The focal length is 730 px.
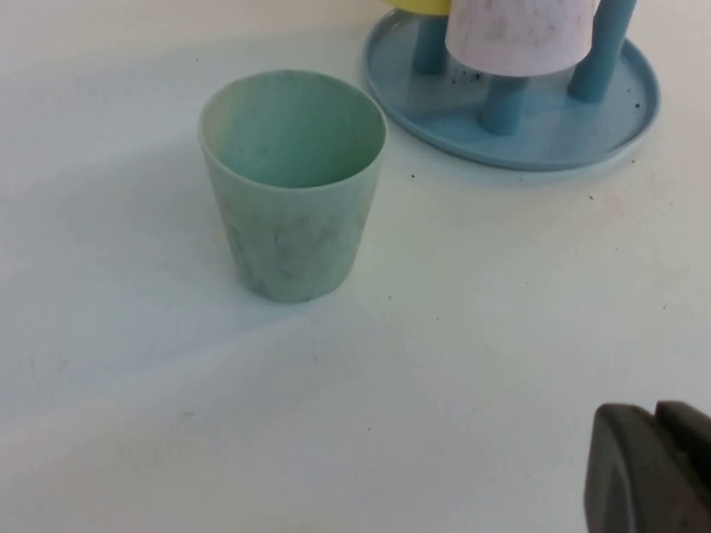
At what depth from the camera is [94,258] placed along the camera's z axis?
355mm

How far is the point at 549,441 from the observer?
301mm

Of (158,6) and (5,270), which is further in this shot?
(158,6)

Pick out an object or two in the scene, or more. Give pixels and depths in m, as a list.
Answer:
- cup stand [549,135]: 0.427 m

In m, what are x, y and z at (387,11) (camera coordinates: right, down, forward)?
(0.022, -0.178, 0.510)

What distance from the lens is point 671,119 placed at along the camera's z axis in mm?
442

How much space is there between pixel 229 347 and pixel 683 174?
10.68 inches

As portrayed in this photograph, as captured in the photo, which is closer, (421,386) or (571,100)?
(421,386)

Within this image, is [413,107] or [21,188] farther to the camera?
[413,107]

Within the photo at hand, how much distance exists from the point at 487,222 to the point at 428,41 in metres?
0.14

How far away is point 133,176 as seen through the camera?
392 millimetres

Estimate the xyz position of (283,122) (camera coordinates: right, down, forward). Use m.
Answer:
(-0.032, -0.065, 0.326)

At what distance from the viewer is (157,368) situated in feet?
1.04

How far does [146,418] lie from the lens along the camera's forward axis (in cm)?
30.1

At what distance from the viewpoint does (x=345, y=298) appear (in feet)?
1.13

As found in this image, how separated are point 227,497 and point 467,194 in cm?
20.3

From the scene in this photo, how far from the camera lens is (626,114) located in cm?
44.4
